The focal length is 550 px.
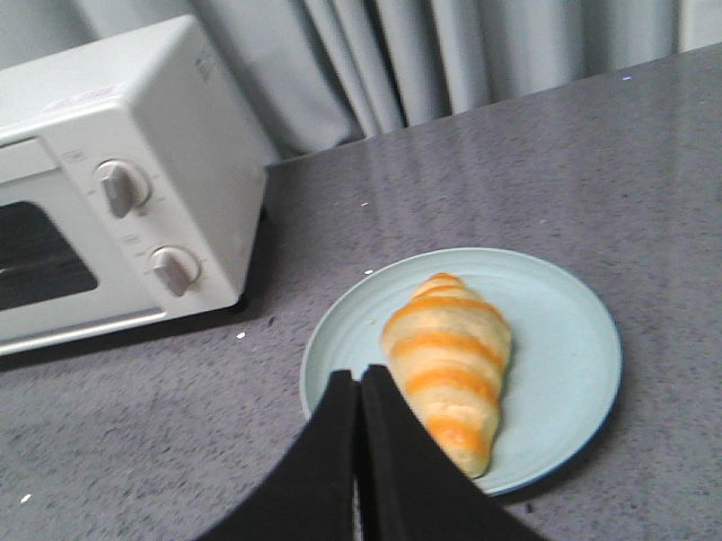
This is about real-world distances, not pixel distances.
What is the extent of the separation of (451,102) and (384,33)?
114mm

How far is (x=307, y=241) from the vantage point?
53.9 cm

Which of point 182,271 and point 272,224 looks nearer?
point 182,271

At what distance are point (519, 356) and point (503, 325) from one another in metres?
0.03

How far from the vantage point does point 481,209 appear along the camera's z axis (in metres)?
0.50

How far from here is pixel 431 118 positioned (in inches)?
26.66

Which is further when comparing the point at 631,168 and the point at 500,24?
the point at 500,24

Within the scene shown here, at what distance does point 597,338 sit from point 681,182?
0.648 ft

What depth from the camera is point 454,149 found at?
1.966ft

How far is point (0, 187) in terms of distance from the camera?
14.94 inches

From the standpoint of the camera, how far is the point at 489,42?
25.38 inches

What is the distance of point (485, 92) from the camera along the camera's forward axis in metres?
0.67

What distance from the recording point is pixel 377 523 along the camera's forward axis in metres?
0.07

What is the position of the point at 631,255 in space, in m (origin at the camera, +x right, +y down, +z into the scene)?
(0.195, -0.003, 0.408)

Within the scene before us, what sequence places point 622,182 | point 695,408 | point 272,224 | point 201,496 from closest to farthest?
1. point 695,408
2. point 201,496
3. point 622,182
4. point 272,224

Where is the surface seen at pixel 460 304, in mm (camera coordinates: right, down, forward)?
(60, 29, 348)

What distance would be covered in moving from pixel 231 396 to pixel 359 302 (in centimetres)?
11.6

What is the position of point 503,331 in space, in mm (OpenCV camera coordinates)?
(87, 46, 346)

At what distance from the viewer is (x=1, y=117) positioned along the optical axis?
1.277 ft

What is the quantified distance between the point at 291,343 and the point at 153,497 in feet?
0.46

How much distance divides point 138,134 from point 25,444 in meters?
0.26

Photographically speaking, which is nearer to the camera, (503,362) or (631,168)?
(503,362)

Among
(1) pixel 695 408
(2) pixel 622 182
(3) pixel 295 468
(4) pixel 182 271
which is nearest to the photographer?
(3) pixel 295 468
